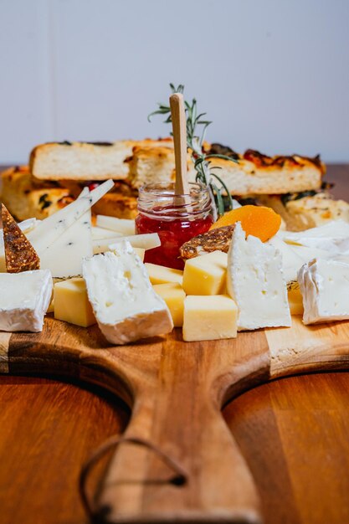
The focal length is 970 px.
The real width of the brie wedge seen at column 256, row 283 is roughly 3.2 centimeters.
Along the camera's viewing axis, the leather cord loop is 44.6 centimeters out.
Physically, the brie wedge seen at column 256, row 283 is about 6.1 centimeters in length.
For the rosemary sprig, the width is 2.7 centimeters.
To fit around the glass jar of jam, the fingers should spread 5.6 centimeters.
